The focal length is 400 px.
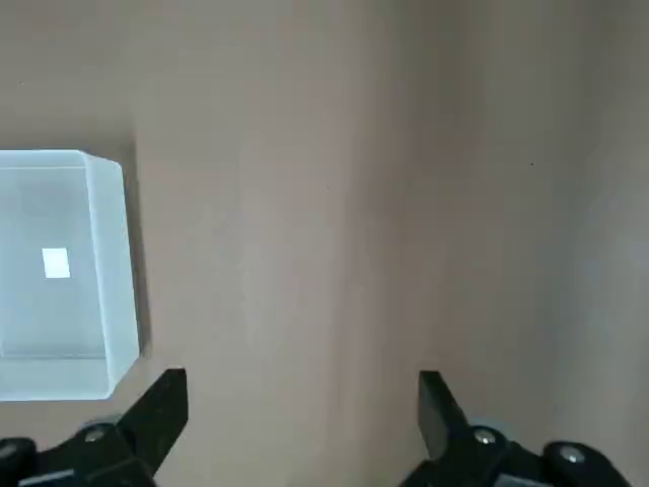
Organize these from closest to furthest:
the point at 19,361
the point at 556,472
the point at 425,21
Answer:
the point at 556,472
the point at 425,21
the point at 19,361

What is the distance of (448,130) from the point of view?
56.2 cm

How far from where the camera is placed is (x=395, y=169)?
1.868ft

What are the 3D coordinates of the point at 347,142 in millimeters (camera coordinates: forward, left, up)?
(563, -30, 152)

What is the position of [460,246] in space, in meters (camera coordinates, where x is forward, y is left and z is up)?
(0.587, -0.201, 0.005)

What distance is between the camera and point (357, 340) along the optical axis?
0.606 m

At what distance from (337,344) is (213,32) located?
0.482 metres

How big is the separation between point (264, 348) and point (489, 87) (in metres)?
0.505

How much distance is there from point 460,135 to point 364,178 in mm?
151

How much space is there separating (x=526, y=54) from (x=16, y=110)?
722 millimetres

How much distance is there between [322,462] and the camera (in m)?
0.636

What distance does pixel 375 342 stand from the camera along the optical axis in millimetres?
607

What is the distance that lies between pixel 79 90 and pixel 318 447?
644mm

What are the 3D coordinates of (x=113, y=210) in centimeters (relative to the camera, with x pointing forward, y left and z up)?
(53.3, 29.0, 5.3)

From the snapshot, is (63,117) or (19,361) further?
(19,361)

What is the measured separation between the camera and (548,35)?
0.544m

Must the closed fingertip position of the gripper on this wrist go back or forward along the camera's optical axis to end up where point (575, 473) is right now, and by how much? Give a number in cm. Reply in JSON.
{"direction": "back", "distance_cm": 7.3}

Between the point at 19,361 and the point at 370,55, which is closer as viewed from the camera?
the point at 370,55

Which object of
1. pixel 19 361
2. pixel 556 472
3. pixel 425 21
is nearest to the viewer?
pixel 556 472

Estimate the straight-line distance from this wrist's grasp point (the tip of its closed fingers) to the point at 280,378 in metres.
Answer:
0.487

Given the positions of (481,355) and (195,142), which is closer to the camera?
(195,142)

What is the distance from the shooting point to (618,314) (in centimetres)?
60.5

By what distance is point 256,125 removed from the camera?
0.557 m

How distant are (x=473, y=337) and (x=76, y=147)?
2.138 feet

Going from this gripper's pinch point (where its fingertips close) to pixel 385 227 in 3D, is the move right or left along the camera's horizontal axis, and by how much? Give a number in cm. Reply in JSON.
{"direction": "right", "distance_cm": 9.6}

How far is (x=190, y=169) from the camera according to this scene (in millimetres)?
566

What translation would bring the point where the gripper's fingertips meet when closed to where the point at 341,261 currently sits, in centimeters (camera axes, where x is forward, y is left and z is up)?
(43.2, -3.1, 3.3)
